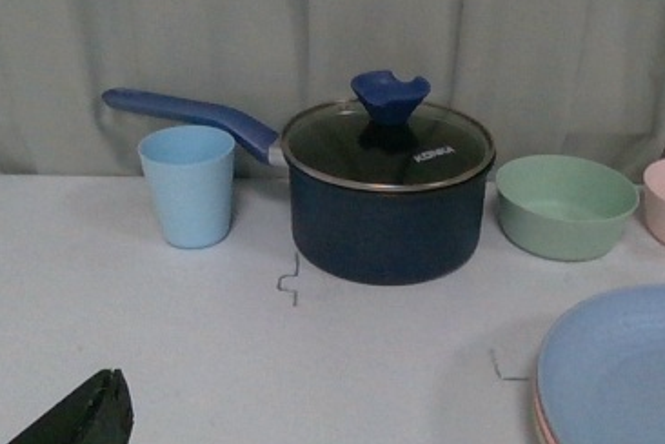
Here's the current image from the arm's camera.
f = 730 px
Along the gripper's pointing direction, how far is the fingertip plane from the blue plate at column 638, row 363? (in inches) 11.3 inches
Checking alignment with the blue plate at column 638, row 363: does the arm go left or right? right
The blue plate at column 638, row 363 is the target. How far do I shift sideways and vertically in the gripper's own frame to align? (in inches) 7.3 inches to the right, 9.7 inches down
